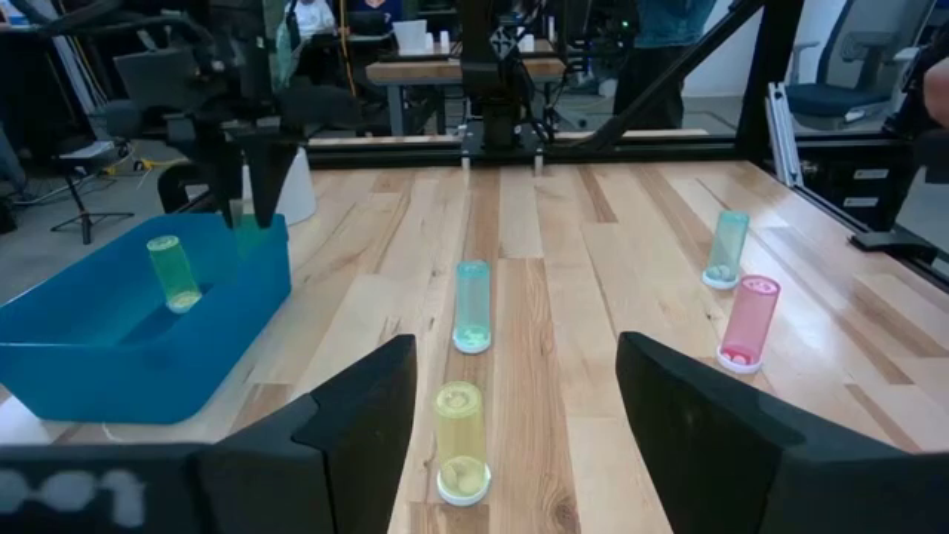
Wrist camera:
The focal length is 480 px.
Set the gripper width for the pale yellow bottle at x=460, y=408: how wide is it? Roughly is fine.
2 centimeters
